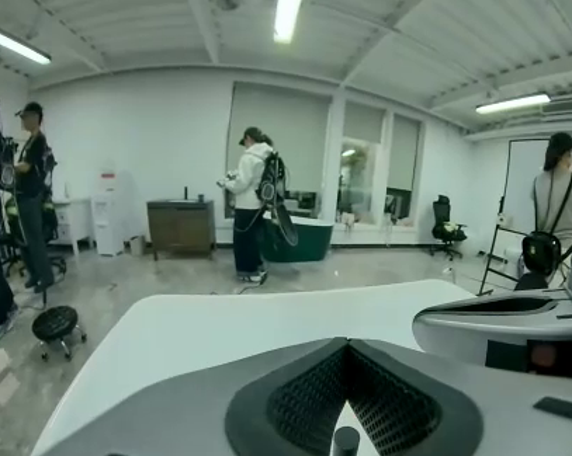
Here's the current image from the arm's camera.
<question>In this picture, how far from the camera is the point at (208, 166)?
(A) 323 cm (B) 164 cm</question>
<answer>A</answer>
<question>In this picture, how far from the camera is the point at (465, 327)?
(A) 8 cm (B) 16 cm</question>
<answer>A</answer>
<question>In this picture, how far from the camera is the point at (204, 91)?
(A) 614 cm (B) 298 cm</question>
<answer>B</answer>
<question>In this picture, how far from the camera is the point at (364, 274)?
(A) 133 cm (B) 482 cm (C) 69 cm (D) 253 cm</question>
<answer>D</answer>
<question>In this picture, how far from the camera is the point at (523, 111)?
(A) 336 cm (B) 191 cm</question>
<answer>B</answer>
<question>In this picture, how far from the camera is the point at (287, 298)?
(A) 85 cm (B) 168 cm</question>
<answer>A</answer>
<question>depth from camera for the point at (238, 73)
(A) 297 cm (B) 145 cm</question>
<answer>A</answer>
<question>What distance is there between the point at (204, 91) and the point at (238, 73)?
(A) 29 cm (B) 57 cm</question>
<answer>B</answer>
